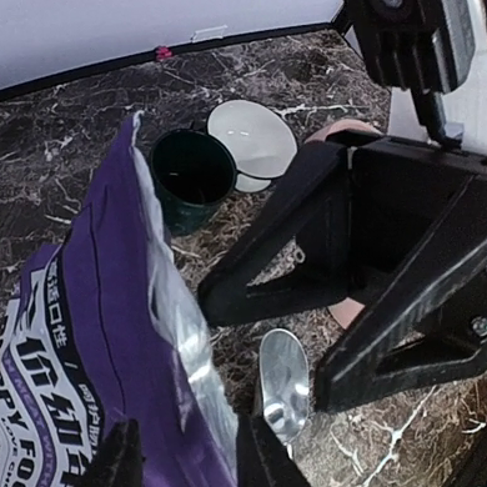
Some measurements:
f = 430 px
How far must you still advance to be level with the silver metal scoop seen at x=284, y=382, in centimetres?
=> 21.1 centimeters
How far is it, along the gripper's heading, from the fingertips to the white bowl seen at x=261, y=144, in centimetres?
=> 43.2 centimeters
Work out how far left or right the silver metal scoop seen at x=284, y=382 is from the claw. I need it in centimetres.
=> right: 9.3 centimeters
State whether the white bowl seen at x=261, y=144 appears left or right of the gripper.
=> right
